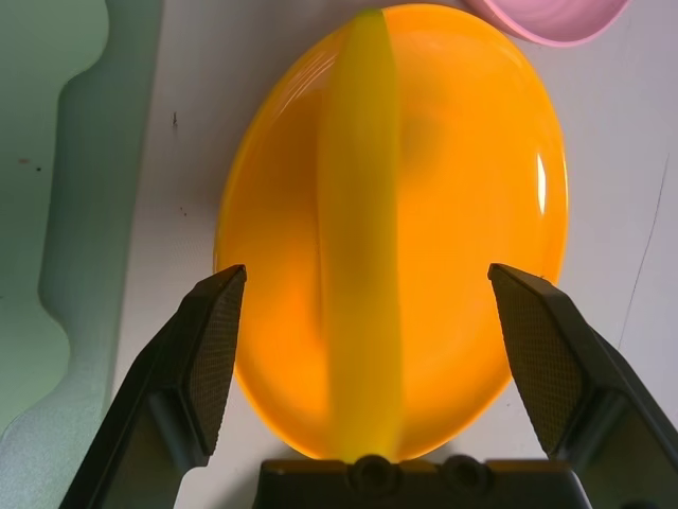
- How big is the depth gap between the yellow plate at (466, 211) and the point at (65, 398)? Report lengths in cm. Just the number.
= 6.5
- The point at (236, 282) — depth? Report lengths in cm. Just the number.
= 11.5
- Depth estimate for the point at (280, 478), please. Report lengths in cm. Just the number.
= 6.2
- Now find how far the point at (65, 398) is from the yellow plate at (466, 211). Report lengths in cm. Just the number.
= 17.7
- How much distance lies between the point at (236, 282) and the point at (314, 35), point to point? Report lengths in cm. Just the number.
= 9.4
